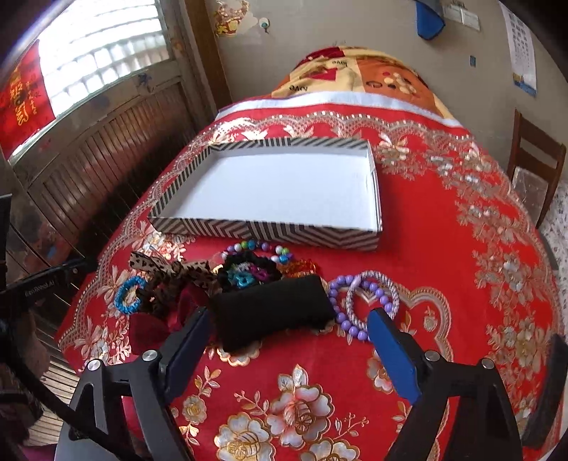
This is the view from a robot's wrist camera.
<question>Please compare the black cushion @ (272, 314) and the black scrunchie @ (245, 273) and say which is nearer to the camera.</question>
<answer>the black cushion</answer>
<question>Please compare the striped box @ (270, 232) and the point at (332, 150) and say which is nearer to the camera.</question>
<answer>the striped box @ (270, 232)</answer>
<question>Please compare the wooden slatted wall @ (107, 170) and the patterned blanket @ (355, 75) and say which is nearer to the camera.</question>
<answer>the wooden slatted wall</answer>
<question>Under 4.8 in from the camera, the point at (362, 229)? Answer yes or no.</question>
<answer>no</answer>
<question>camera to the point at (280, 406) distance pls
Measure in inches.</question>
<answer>about 6.2 in</answer>
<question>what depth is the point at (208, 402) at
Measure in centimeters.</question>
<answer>about 16.4 cm</answer>
